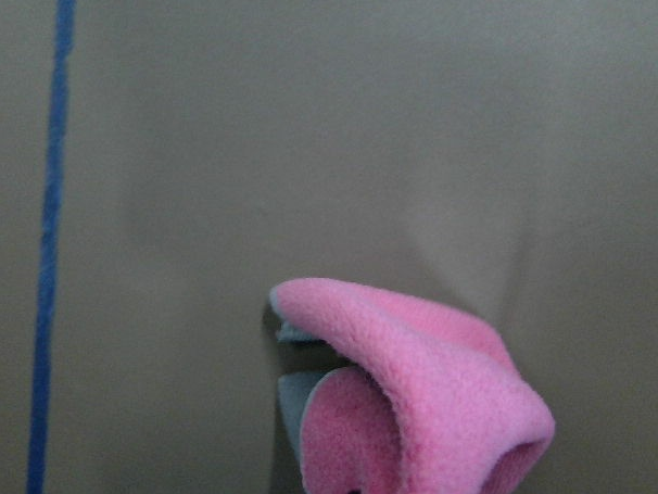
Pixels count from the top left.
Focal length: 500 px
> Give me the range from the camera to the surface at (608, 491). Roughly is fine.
0.25 m
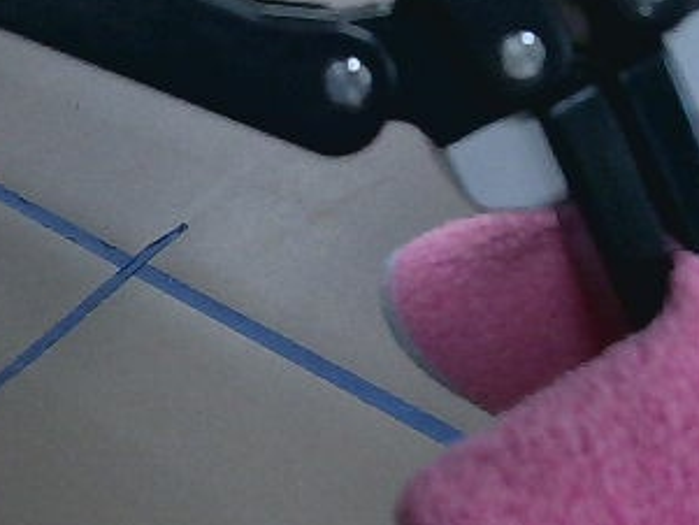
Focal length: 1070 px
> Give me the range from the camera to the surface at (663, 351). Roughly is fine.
0.14 m
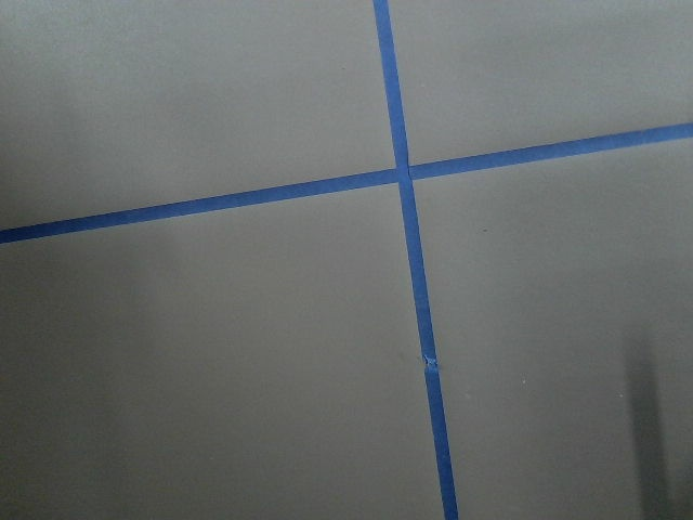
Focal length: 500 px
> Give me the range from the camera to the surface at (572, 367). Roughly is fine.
0.35 m
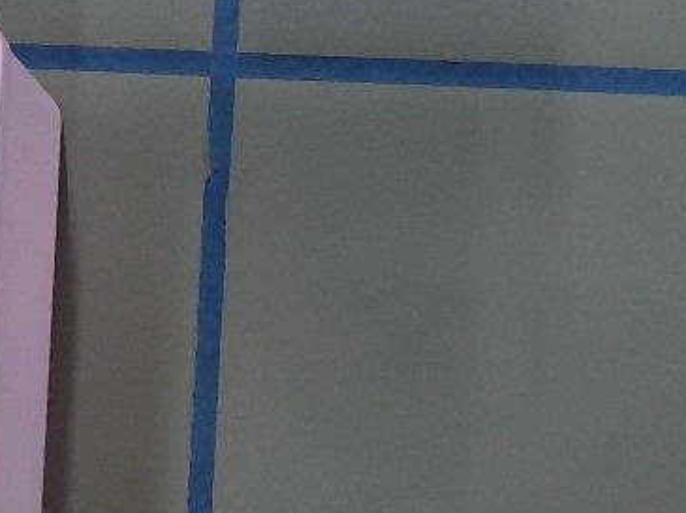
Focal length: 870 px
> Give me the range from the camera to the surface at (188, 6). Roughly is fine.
0.35 m
